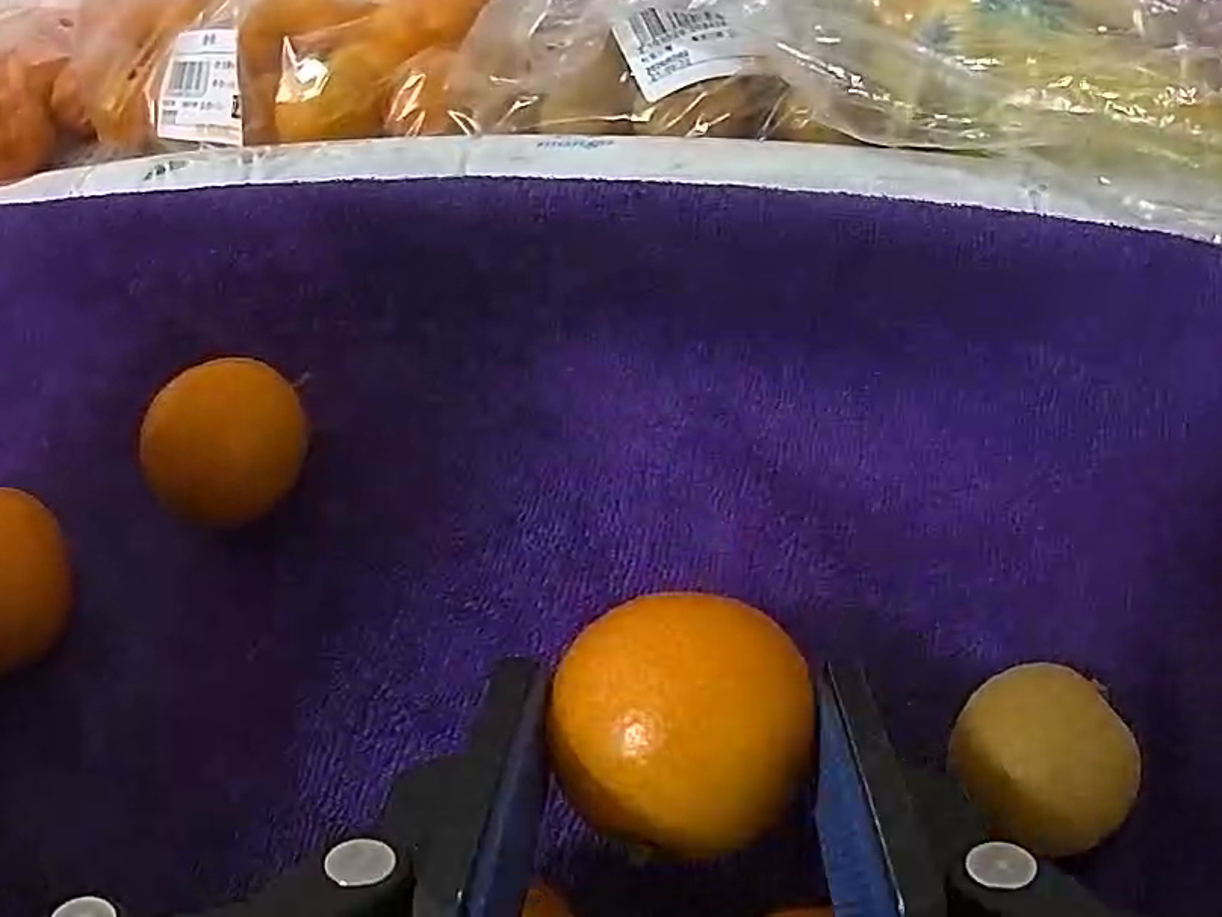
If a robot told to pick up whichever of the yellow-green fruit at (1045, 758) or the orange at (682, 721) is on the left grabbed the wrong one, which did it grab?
The yellow-green fruit

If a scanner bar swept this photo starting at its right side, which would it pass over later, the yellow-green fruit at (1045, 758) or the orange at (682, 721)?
The orange

